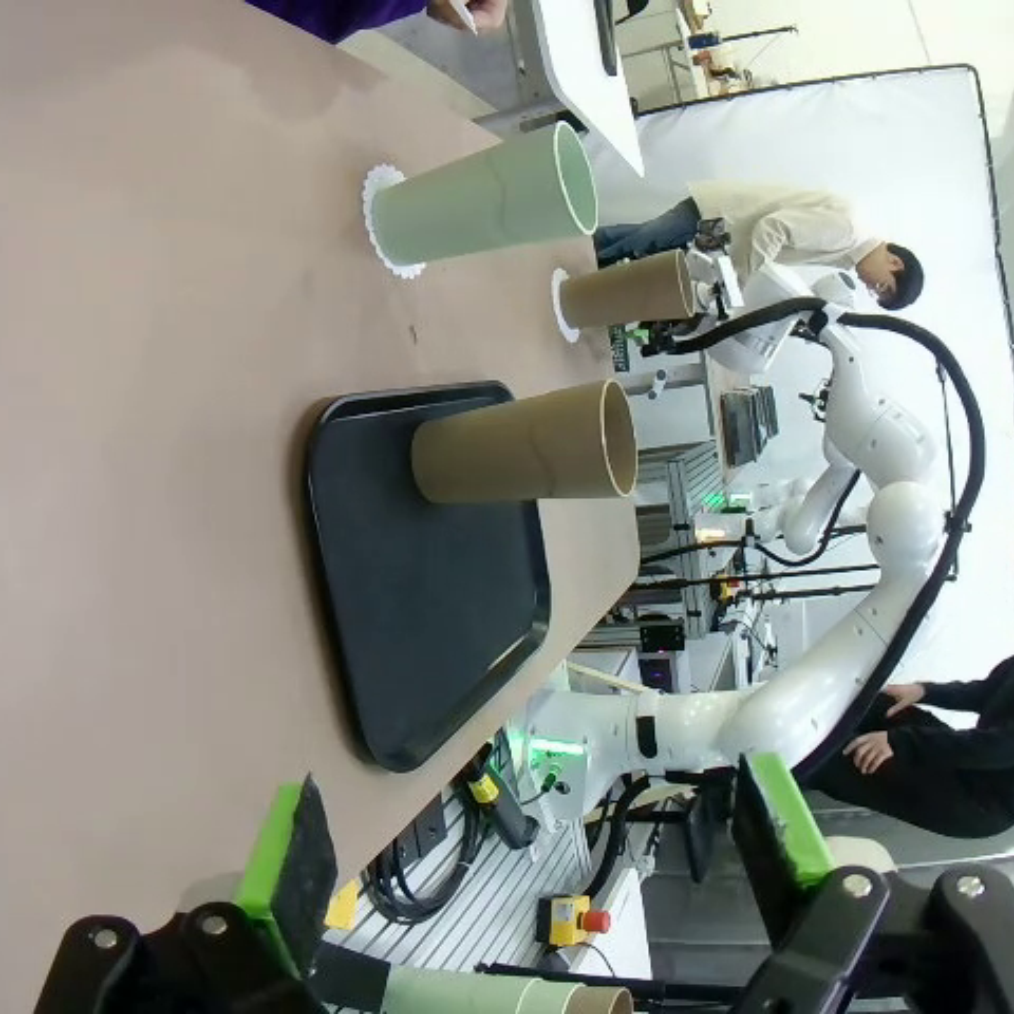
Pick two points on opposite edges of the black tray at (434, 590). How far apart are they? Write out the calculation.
True size ~ 26.3 cm
Edges: (396, 392), (465, 721)
Size in pixels = sqrt((465 - 396)**2 + (721 - 392)**2) = 336 px
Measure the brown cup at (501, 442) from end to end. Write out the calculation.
True size ~ 16.9 cm
Edges: (412, 445), (633, 438)
Size in pixels = sqrt((633 - 412)**2 + (445 - 438)**2) = 221 px
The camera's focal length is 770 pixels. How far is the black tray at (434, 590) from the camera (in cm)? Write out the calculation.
Depth = focal length * true size / size in pixels = 770 * 26.3 / 336 = 60.3 cm
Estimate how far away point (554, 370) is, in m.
0.891
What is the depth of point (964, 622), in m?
3.458
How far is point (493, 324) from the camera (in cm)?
74.4
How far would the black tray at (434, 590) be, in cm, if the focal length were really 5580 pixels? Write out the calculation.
Depth = focal length * true size / size in pixels = 5580 * 26.3 / 336 = 436.8 cm
